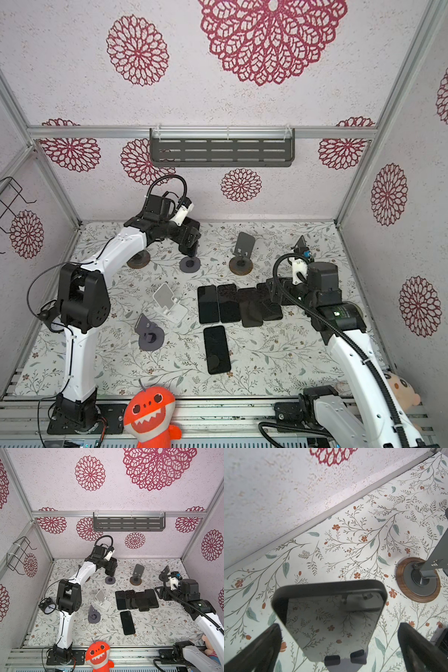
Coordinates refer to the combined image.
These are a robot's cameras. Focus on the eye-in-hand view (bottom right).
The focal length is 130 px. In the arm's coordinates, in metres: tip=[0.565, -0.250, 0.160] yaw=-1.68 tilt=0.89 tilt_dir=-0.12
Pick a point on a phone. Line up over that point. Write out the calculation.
Phone: at (328, 612)
Where the gripper would land: (340, 630)
Gap right in the picture ≈ -0.007 m
Gap up in the picture ≈ 0.012 m
Picture right, in the arm's axes = (cos(yaw), sin(yaw)) = (cos(-1.68), sin(-1.68)) = (-0.109, -0.994)
Picture up, in the arm's axes = (-sin(yaw), cos(yaw)) = (0.994, -0.109)
Move = gap right × picture right + gap up × picture up = -0.007 × (-0.109, -0.994) + 0.012 × (0.994, -0.109) = (0.013, 0.006) m
New position = tip + move = (0.565, -0.250) + (0.013, 0.006) = (0.578, -0.244) m
Distance to move = √(0.013² + 0.006²) = 0.014 m
Already lined up (within 0.02 m)? 0.014 < 0.02, so yes
